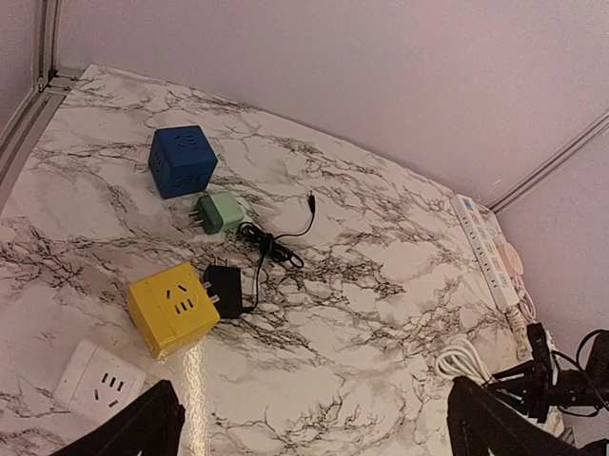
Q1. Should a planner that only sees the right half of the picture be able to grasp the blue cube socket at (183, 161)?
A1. no

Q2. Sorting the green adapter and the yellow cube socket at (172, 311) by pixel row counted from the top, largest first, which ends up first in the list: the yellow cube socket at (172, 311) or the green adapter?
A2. the yellow cube socket

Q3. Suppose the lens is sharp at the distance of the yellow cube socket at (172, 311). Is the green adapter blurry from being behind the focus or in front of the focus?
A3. behind the focus

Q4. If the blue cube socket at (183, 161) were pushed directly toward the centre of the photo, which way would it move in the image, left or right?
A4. right

